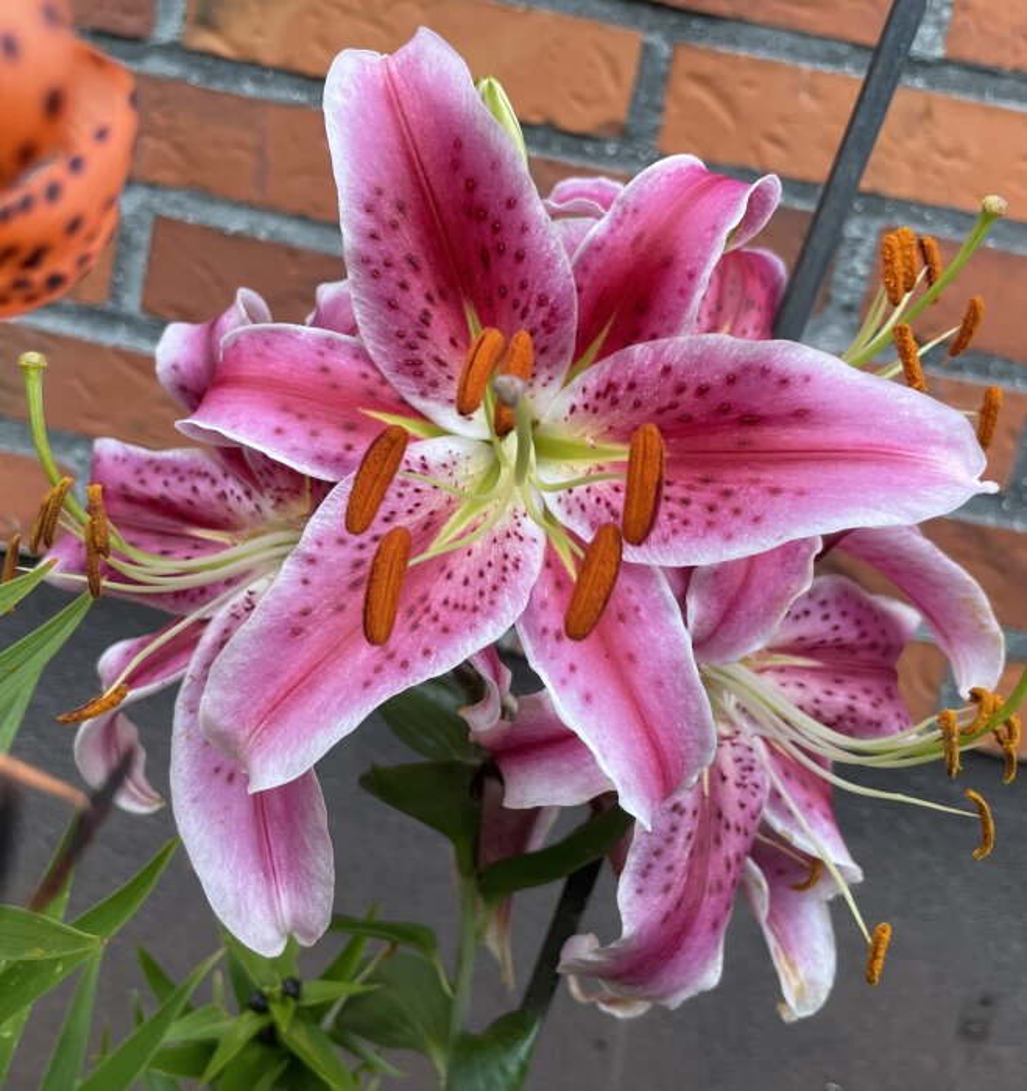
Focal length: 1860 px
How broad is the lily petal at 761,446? 0.044 meters.
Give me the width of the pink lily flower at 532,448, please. 0.172 meters.
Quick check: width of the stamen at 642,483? 0.007 meters.
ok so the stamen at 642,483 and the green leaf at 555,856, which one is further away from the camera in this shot The green leaf.
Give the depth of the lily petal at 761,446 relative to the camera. 0.394 meters.
